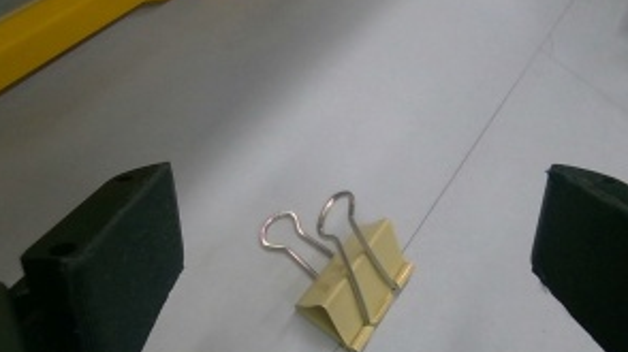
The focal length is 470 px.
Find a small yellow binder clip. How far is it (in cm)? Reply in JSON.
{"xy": [347, 299], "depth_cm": 15.5}
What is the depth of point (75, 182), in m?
0.165
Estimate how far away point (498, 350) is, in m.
0.179
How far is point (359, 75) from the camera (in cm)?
22.1
